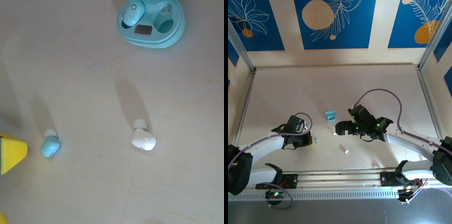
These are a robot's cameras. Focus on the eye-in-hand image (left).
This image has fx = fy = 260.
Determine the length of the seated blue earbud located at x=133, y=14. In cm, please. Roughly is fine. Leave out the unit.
2
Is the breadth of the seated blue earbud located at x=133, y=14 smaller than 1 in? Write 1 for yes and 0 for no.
1
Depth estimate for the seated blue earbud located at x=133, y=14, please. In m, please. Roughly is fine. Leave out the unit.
0.21
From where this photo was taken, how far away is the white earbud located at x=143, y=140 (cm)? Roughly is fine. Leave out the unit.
21
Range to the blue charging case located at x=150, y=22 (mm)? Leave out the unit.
208
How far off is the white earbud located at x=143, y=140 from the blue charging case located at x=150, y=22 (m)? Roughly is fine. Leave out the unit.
0.09
